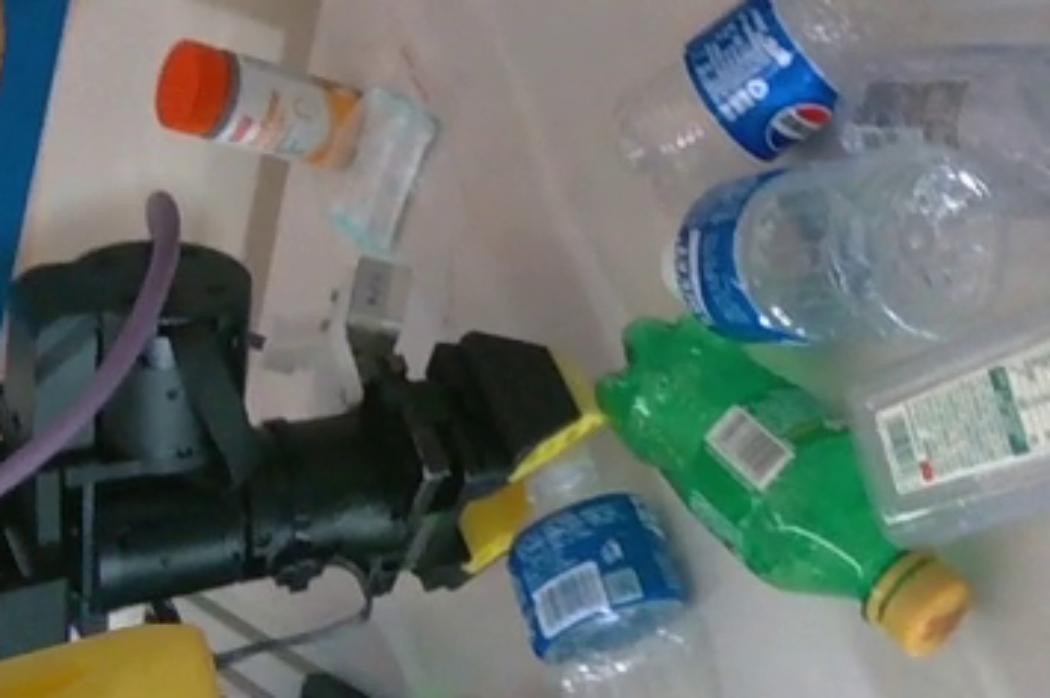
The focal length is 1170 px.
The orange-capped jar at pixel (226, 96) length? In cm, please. 11.0
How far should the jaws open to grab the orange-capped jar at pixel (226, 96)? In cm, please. 4.8
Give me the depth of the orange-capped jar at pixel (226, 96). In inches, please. 25.0
